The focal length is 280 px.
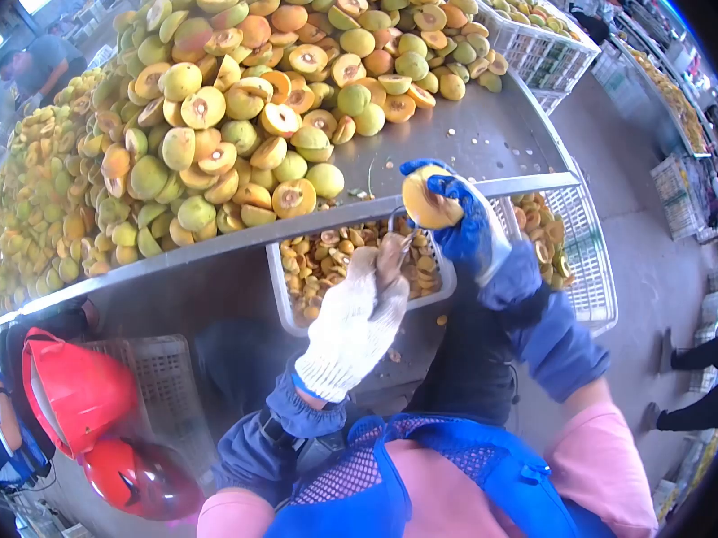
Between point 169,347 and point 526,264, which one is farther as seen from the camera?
point 169,347

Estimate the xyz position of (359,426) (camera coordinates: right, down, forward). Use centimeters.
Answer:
(0.5, 23.1, 35.9)

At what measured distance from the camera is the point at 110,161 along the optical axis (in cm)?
26.8

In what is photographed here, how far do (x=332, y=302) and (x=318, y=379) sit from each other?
71mm

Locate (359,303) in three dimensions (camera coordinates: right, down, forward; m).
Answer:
(0.000, 0.029, 0.233)

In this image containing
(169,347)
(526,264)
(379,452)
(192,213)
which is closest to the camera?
(379,452)

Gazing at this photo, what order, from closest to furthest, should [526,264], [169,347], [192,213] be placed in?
[526,264] → [192,213] → [169,347]

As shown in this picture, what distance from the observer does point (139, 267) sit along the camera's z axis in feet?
1.159

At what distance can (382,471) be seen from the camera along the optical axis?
19.8cm

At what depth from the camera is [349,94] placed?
1.280ft

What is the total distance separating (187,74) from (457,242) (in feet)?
1.355

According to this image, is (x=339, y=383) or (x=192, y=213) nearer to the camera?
(x=339, y=383)

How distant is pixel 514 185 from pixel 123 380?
0.935m

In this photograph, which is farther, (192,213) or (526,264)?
(192,213)

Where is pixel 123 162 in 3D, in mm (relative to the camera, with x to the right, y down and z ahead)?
(-355, -164, 283)

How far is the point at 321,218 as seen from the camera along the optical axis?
369 mm

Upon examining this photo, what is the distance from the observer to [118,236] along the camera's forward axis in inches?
13.15

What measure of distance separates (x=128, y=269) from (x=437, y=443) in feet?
1.710

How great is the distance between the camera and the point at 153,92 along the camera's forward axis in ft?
0.853

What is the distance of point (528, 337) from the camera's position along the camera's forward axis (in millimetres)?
280

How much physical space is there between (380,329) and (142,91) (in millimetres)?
468

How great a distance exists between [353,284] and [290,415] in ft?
0.448

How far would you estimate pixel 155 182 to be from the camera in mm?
307
